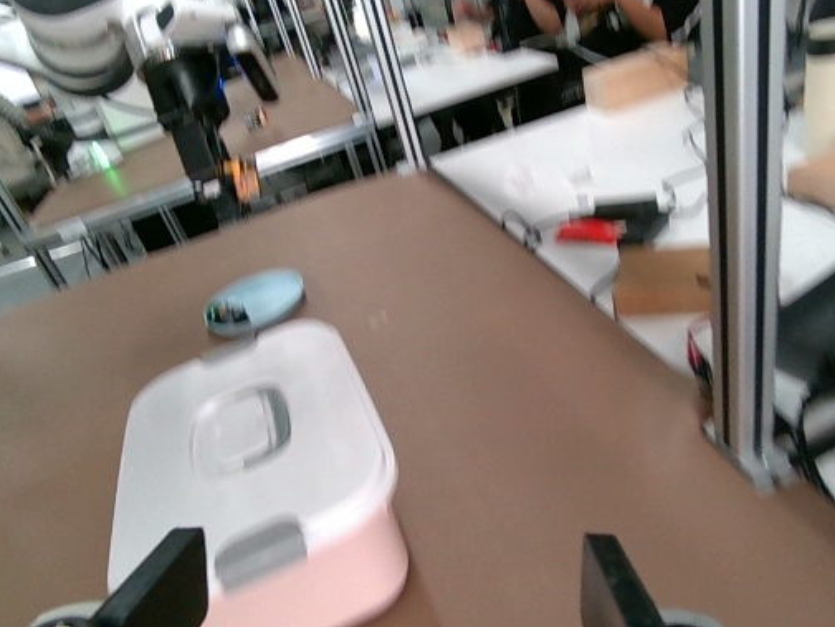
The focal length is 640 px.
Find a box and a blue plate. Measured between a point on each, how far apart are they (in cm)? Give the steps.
Box: pixel (257, 470), depth ~ 54.3 cm
Blue plate: pixel (260, 300), depth ~ 115.0 cm
Difference across the image ~ 23.1 cm
Depth difference = 115.0 - 54.3 = 60.7 cm
Distance = sqrt(difference across the image**2 + depth difference**2) = sqrt(23.1**2 + 60.7**2) = 64.9 cm
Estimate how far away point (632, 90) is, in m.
1.656
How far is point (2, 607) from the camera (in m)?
0.690
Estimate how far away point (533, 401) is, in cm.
76.9
